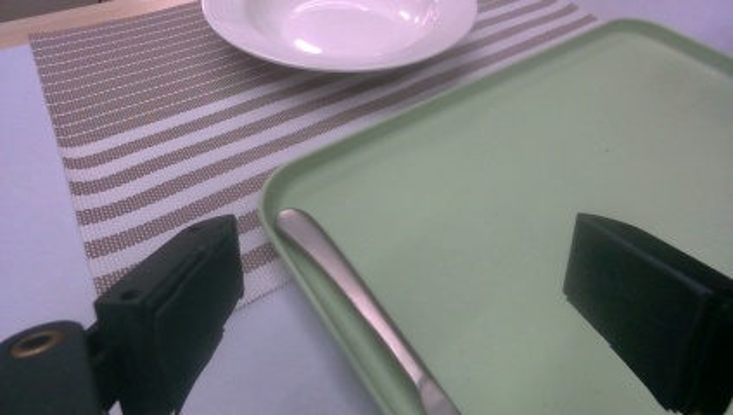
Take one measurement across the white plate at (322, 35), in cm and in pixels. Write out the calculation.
Real span ≈ 16.5 cm
Opposite edges: (220, 36), (464, 36)
Span in pixels = 464 - 220 = 244 px
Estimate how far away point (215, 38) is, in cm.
30.4
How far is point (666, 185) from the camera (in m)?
0.226
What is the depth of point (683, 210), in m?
0.215
